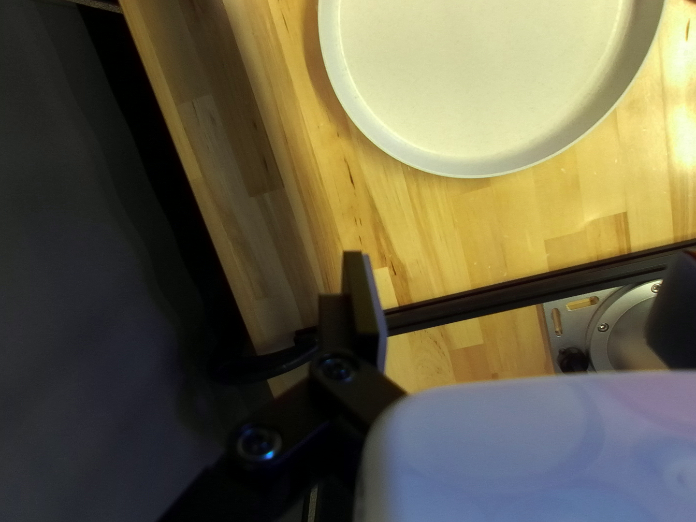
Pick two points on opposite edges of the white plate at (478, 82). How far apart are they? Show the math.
Real size ≈ 22.9 cm
Edge pixels: (334, 88), (627, 88)
Size in pixels = 627 - 334 = 293 px
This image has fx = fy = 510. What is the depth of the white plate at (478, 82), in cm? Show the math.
Depth = focal length · real size / size in pixels = 510 · 22.9 / 293 = 39.9 cm
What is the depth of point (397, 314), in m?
0.497
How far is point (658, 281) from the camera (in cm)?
45.2
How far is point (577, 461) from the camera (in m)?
0.066
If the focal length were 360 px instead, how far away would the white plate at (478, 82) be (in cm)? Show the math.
Depth = focal length · real size / size in pixels = 360 · 22.9 / 293 = 28.1 cm
